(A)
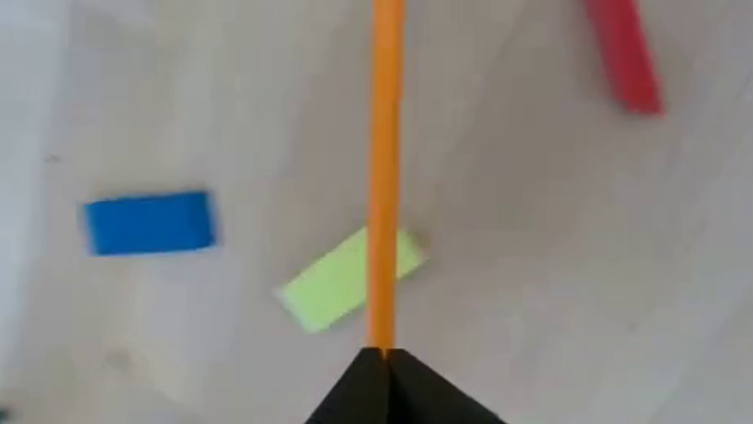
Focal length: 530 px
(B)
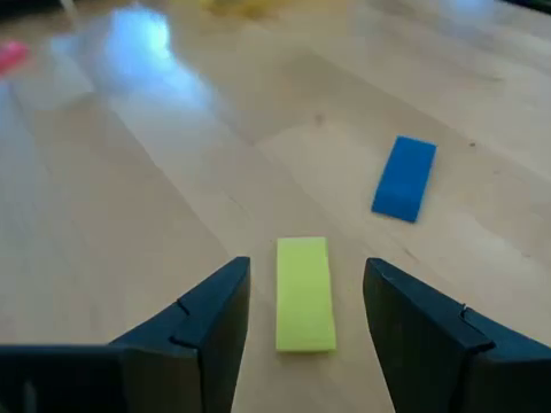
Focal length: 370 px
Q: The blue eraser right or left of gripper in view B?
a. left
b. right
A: b.
